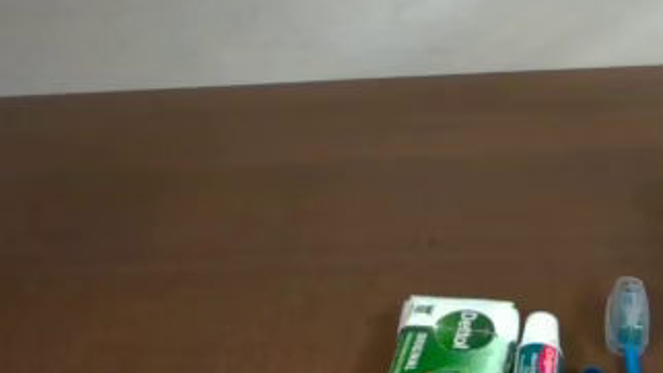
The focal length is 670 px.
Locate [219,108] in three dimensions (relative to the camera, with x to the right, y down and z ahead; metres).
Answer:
(-0.098, -0.071, 0.636)

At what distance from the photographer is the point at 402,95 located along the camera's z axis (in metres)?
0.602

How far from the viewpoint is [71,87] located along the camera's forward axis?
71.2cm

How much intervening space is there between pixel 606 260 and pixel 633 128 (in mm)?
167

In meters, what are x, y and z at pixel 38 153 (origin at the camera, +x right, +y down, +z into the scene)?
(-0.237, -0.028, 0.608)

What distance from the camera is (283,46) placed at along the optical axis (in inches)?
25.29

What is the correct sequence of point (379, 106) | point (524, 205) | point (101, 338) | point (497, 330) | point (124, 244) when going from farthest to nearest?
point (379, 106) > point (124, 244) > point (524, 205) > point (101, 338) > point (497, 330)

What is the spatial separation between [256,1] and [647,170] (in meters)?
0.374

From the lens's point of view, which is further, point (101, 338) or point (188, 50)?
point (188, 50)

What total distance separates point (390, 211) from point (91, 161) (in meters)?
0.263

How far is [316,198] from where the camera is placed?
18.82 inches

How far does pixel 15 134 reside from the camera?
0.649 m

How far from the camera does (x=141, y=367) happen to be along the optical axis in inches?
14.50

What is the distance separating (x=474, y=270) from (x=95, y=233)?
259mm

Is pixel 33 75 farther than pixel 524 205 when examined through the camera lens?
Yes

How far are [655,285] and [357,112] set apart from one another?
1.018 ft

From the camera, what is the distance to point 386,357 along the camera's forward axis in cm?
34.0

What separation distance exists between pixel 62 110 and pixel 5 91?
0.089 metres

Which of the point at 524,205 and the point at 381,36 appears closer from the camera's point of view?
the point at 524,205

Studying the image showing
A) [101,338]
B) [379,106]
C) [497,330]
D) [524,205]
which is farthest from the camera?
[379,106]

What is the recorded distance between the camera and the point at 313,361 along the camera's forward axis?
0.348 metres

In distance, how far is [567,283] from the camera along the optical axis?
0.358 m

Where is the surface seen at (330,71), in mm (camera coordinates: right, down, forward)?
(1, -110, 648)
